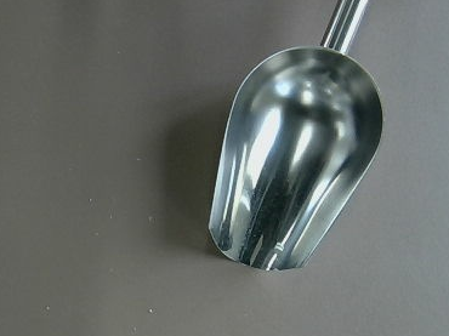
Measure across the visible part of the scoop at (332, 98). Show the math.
Physical size ≈ 9.0 cm
Endpoints: (243, 81), (381, 108)
Apparent size = √((381 - 243)² + (108 - 81)²) = 141 px
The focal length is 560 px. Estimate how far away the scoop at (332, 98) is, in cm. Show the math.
Depth = focal length × physical size / apparent size = 560 × 9.0 / 141 = 35.7 cm
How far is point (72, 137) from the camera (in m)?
0.397
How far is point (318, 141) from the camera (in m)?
0.381
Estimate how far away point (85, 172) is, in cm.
39.5
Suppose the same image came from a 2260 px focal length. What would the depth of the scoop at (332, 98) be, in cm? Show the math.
Depth = focal length × physical size / apparent size = 2260 × 9.0 / 141 = 144.3 cm
